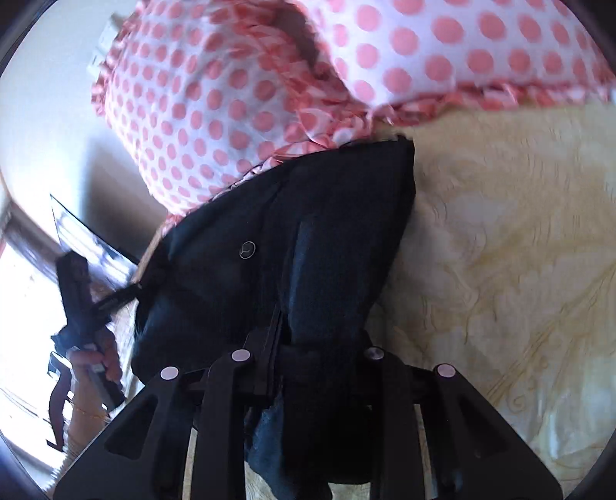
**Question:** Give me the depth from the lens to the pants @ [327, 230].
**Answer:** 116 mm

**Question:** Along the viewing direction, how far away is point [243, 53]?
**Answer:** 219 mm

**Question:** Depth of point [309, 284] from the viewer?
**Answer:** 106 mm

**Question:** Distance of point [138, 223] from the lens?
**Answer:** 839 mm

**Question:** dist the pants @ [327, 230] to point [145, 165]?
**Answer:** 467 mm

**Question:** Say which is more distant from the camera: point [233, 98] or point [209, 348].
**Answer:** point [233, 98]

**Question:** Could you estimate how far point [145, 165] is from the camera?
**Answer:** 385 mm

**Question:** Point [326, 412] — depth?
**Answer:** 69 mm

